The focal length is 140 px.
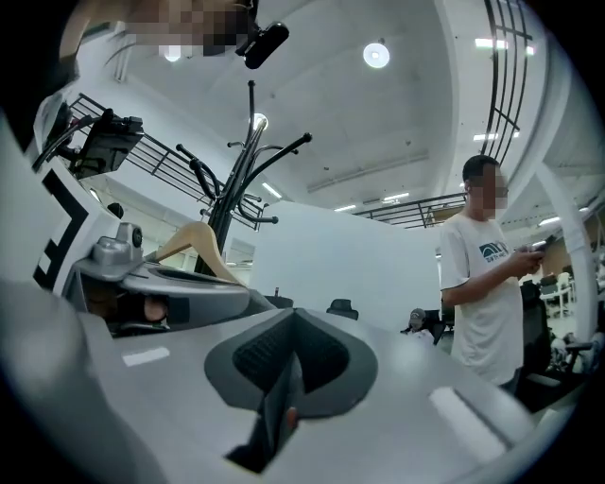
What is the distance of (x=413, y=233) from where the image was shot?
2.002 metres

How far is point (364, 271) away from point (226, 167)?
15.298 ft

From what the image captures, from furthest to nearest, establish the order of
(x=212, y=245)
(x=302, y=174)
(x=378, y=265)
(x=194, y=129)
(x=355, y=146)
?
(x=302, y=174)
(x=355, y=146)
(x=194, y=129)
(x=378, y=265)
(x=212, y=245)

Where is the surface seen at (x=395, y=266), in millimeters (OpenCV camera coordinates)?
(1424, 399, 1902)

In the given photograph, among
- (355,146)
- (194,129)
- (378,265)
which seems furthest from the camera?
(355,146)

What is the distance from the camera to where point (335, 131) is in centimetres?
374.6

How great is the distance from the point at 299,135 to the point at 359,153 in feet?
7.067

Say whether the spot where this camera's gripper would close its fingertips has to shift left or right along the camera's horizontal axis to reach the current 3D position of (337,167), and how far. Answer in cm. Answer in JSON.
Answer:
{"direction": "right", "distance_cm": 135.5}

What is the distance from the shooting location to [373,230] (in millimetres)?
2296

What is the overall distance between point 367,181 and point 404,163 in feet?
5.118

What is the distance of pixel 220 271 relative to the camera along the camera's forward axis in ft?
0.639

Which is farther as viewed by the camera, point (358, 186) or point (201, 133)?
point (358, 186)

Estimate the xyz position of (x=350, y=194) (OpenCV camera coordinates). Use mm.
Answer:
(2169, -1999, 5942)

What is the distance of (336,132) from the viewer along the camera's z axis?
3768 millimetres

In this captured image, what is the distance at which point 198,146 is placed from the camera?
3.067 meters

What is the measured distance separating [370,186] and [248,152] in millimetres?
6268

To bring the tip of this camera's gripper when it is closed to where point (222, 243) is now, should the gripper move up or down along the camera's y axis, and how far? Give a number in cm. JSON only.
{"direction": "up", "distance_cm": 4.5}

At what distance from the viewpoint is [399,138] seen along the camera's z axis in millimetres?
3486

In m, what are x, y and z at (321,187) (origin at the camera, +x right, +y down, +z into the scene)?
(0.861, -2.141, 5.643)

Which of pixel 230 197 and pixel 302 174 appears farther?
pixel 302 174

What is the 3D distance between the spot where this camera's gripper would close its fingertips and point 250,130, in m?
0.485

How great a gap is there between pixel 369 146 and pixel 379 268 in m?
4.253

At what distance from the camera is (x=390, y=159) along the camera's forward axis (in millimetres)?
4227

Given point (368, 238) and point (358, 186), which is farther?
point (358, 186)

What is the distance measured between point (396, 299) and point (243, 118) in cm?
556.2

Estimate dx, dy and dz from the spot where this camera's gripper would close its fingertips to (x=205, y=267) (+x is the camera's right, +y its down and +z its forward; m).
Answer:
(-0.183, 0.004, 0.145)

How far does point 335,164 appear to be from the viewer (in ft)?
15.852
